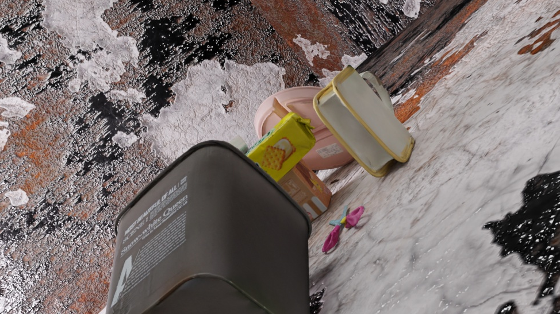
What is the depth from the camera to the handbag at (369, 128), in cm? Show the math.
Opposite edges: (336, 76), (405, 162)
True span across the view: about 17.5 cm
Apparent span = sqrt((405 - 336)^2 + (162 - 76)^2) = 110 px
Focal length: about 530 px
Depth = focal length * true span / apparent span = 530 * 17.5 / 110 = 84.3 cm
